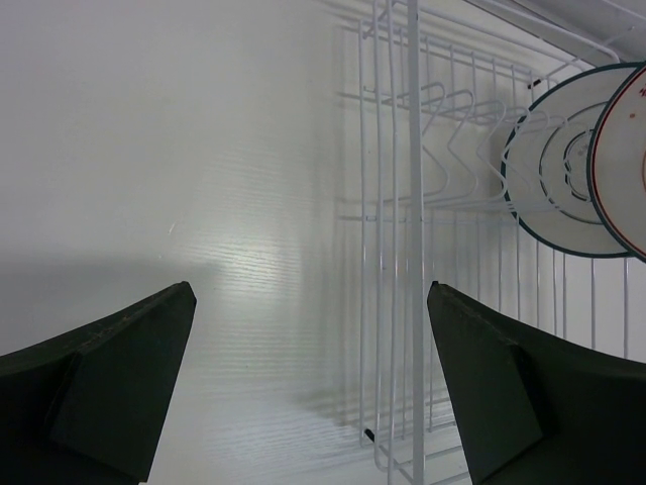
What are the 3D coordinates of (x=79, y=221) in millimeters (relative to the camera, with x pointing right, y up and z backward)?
(-162, 14, -256)

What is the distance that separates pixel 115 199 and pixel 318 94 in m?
0.184

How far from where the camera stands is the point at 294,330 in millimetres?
326

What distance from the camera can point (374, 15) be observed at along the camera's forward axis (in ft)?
1.191

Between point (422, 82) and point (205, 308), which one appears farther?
point (422, 82)

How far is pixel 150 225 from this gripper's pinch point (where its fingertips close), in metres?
0.175

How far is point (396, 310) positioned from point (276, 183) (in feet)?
0.526

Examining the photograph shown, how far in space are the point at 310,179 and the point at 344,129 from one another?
0.190 feet

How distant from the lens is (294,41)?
333 millimetres

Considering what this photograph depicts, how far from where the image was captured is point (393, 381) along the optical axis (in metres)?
0.364

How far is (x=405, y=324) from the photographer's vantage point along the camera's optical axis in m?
0.373

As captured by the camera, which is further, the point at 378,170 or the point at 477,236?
the point at 477,236

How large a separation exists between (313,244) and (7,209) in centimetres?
20.8

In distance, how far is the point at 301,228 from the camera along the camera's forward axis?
0.331 metres

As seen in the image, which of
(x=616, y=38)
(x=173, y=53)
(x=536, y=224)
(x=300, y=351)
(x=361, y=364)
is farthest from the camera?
(x=616, y=38)

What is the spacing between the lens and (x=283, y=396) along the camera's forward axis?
31.9cm

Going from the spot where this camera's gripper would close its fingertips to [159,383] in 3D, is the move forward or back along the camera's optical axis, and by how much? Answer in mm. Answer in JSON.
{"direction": "back", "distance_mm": 28}

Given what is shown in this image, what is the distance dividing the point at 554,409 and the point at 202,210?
26.6 centimetres

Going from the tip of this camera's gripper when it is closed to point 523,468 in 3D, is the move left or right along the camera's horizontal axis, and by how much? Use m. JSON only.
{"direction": "right", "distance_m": 0.048}

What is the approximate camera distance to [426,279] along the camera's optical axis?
0.389m

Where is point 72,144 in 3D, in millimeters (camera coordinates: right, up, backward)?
(-167, 64, -257)

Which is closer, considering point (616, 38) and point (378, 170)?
point (378, 170)

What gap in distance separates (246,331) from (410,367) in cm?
16.6

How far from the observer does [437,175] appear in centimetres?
40.0

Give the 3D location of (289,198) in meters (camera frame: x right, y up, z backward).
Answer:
(-0.031, 0.037, -0.327)

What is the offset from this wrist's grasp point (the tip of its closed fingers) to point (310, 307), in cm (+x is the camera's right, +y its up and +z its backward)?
(-0.7, -3.6, -18.4)

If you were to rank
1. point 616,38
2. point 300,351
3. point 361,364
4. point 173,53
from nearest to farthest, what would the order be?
point 173,53 → point 300,351 → point 361,364 → point 616,38
